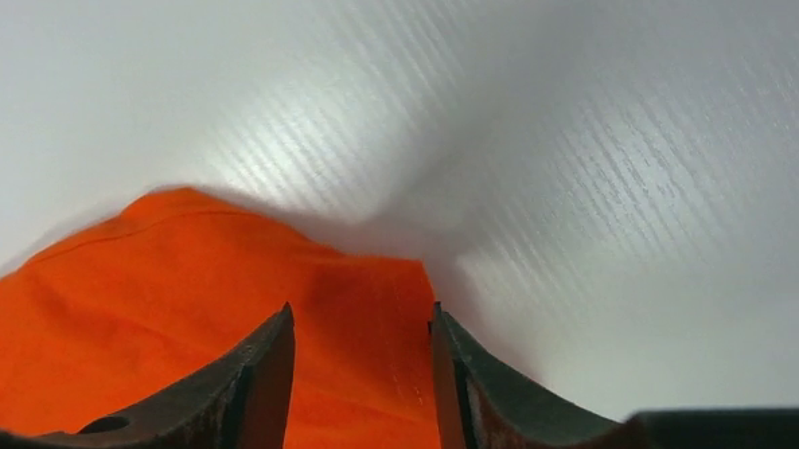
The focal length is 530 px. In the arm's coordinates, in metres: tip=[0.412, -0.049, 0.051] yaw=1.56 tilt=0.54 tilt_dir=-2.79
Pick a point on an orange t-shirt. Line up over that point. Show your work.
Orange t-shirt: at (120, 309)
Spot straight below the gripper: (383, 282)
Gap right in the image ~ -0.102 m
Gap up in the image ~ -0.018 m
Image right, in the arm's axes = (cos(yaw), sin(yaw)) = (cos(1.56), sin(1.56)) = (0.011, 1.000)
Image up, in the arm's axes = (-sin(yaw), cos(yaw)) = (-1.000, 0.011)
Move = gap right * image right + gap up * image up = -0.102 * (0.011, 1.000) + (-0.018) * (-1.000, 0.011) = (0.017, -0.102) m
New position = tip + move = (0.412, -0.049) + (0.017, -0.102) = (0.429, -0.151) m
Length of the move = sqrt(0.017**2 + (-0.102)**2) = 0.103 m
Lined up already (within 0.02 m)? 0.103 >= 0.02, so no
